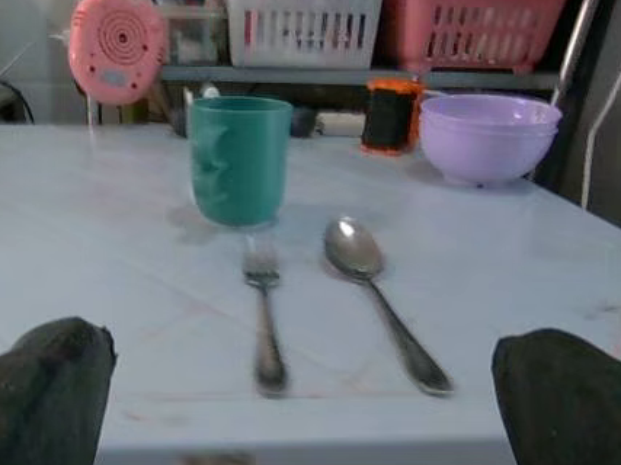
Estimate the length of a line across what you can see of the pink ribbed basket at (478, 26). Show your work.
Real size ~ 23.5 cm
Edge pixels: (389, 26), (556, 26)
Apparent size = 556 - 389 = 167 px
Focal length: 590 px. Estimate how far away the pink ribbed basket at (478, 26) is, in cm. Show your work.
Depth = focal length * real size / apparent size = 590 * 23.5 / 167 = 83.0 cm
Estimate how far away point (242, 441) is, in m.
0.235
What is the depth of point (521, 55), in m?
0.838
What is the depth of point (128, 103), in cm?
79.1
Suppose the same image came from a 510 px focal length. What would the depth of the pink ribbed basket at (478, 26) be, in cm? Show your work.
Depth = focal length * real size / apparent size = 510 * 23.5 / 167 = 71.8 cm
